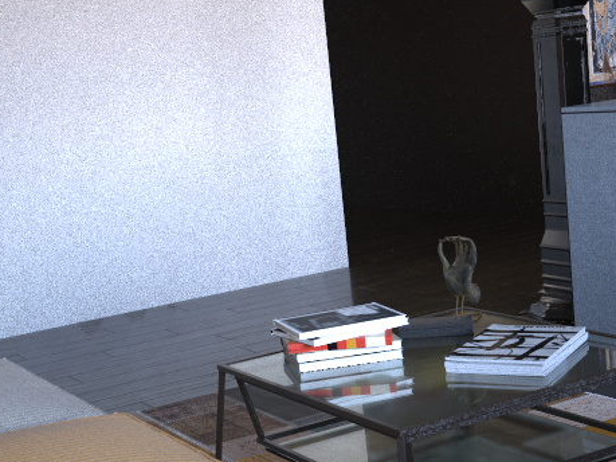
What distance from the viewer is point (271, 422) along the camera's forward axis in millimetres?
3739

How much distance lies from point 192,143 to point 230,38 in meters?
0.56

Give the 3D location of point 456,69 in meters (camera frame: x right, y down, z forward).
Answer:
(0.95, -1.04, 7.87)

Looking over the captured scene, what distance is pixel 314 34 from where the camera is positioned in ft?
20.6

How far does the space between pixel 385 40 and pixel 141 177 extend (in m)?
3.16

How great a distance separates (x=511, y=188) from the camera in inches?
299

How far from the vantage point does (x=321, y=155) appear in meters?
6.36

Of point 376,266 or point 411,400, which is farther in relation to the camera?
point 376,266

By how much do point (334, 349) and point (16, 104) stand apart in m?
3.21

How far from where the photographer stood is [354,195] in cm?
913

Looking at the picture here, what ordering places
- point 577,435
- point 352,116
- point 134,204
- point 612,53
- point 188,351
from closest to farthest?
point 577,435
point 188,351
point 134,204
point 612,53
point 352,116

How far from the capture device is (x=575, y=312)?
4471 mm

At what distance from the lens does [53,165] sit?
5.60 metres

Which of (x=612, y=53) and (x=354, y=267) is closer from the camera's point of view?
(x=354, y=267)

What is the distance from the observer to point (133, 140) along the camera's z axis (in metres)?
5.80

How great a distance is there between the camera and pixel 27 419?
8.99 feet

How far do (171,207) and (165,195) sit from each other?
7 cm

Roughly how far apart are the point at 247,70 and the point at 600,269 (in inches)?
95.3

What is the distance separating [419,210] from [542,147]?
147 inches

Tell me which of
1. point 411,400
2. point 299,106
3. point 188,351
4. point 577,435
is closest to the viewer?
point 411,400

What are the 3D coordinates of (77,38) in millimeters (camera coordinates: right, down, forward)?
(-1094, -913, 5623)

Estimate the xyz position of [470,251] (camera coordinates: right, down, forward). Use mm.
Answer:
(412, 55, 3091)

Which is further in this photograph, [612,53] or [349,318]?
[612,53]
